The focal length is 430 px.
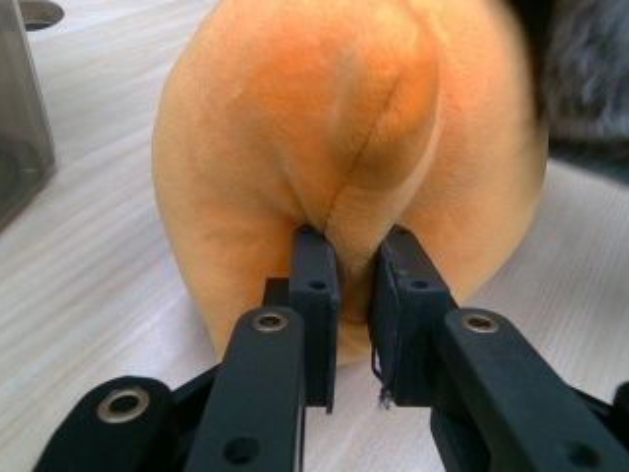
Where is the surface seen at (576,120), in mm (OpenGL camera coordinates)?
(83, 36, -134)

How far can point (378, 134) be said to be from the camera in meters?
0.08

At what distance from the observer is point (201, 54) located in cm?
9.3

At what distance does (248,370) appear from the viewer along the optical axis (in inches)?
2.37

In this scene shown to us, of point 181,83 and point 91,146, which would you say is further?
point 91,146

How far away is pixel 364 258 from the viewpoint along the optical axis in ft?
0.32

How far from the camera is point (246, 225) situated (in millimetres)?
101

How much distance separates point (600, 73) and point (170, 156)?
0.403ft

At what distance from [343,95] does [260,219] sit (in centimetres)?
3.5

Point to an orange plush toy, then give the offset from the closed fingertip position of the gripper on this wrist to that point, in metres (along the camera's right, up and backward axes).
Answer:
(348, 148), offset (-0.002, 0.025, 0.030)

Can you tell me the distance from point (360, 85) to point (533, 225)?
0.606ft

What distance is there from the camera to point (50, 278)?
0.17 m

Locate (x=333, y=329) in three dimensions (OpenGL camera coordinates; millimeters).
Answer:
(3, -17, -79)

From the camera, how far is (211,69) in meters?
0.09

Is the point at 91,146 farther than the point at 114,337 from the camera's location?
Yes

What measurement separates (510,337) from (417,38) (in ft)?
0.18

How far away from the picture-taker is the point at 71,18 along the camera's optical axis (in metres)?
0.29

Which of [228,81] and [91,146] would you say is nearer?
[228,81]

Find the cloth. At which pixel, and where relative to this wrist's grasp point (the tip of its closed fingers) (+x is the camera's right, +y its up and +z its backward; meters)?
(622, 89), offset (0.080, 0.050, -0.010)
